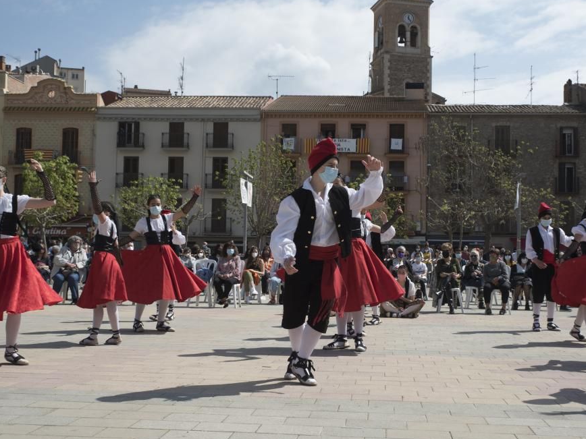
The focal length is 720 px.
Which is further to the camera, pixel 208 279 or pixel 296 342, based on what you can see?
pixel 208 279

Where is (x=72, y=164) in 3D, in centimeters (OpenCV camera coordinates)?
(-1378, -342, 4513)

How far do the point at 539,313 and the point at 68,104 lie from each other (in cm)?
4155

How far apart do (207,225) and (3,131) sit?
15.1 metres

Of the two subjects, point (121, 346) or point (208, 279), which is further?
point (208, 279)

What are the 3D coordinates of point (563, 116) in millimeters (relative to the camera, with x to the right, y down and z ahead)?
(17389, -6600, 45972)

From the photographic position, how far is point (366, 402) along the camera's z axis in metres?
5.65

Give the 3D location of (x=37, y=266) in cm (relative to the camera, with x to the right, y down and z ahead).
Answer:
(-682, 124, 1929)

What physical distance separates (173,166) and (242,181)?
2861 centimetres

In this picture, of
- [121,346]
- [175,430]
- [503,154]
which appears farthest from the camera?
[503,154]

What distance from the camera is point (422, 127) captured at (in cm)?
4697

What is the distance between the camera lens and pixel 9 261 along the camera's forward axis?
7.44 meters

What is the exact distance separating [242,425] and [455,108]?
4502 centimetres

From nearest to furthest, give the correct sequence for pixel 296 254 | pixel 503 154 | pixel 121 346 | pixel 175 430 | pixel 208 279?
pixel 175 430 → pixel 296 254 → pixel 121 346 → pixel 208 279 → pixel 503 154

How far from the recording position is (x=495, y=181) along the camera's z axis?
141 ft

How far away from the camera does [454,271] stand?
18.3 m

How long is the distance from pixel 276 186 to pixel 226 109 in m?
9.05

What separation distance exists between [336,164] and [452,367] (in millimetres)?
2732

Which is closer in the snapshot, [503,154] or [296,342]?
[296,342]

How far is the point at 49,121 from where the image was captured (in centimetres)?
4813

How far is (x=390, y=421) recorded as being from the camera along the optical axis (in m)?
4.95

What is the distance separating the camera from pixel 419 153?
46.8m

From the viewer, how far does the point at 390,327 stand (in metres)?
12.7
